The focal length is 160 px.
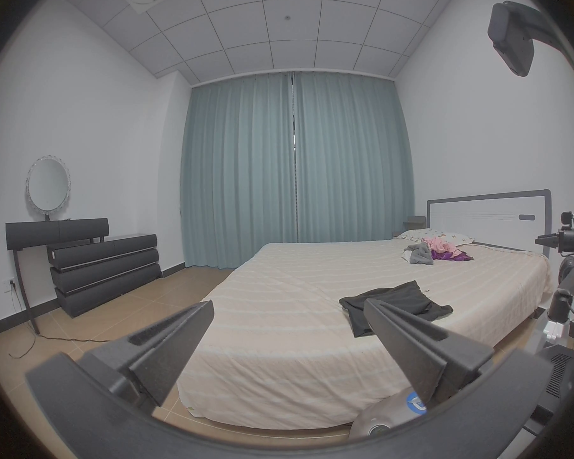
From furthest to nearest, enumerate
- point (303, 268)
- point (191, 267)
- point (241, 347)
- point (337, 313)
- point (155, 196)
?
point (191, 267) > point (155, 196) > point (303, 268) > point (337, 313) > point (241, 347)

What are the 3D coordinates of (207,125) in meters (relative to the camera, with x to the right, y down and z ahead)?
(-1.171, -1.510, 2.003)

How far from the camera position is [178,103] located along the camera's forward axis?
1.759m

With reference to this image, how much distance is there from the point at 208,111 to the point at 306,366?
2.943 metres

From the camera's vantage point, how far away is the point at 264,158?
198.6 cm

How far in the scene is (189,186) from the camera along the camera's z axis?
208.9cm

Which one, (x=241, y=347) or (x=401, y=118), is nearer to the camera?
(x=241, y=347)

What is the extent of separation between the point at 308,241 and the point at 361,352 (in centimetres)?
173.8

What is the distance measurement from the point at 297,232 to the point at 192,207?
1508 millimetres

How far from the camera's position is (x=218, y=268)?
2.186 metres

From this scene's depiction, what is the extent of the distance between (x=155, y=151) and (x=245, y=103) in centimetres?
139.1

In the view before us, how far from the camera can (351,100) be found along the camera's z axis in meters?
1.831

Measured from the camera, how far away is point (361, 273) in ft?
2.447

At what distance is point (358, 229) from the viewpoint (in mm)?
1989

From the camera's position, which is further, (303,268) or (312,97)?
(312,97)

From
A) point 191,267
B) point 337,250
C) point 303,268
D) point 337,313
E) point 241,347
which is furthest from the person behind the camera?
point 191,267

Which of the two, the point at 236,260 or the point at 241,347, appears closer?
the point at 241,347

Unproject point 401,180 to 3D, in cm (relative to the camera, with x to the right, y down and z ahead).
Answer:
(156.0, -65.7, 189.9)

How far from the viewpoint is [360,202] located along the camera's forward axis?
195.7 cm

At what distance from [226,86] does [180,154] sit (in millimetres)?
1274

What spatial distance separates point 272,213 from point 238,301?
62.19 inches

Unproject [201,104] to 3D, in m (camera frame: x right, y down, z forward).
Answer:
(-1.348, -1.946, 1.981)

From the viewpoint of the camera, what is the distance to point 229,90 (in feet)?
6.342
